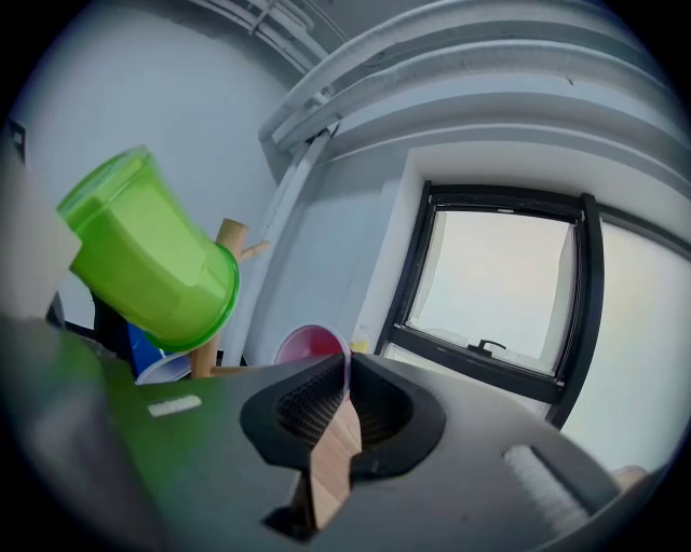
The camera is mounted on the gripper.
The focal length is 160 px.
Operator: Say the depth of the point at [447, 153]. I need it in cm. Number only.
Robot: 61.5
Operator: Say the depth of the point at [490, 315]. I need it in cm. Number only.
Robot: 60.7
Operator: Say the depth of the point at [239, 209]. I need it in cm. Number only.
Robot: 112.9
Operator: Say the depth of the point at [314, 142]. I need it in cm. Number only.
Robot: 95.3
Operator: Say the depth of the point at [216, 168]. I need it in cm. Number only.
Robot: 91.5
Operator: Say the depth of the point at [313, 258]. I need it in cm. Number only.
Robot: 93.5
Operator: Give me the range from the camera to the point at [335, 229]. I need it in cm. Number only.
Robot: 88.9
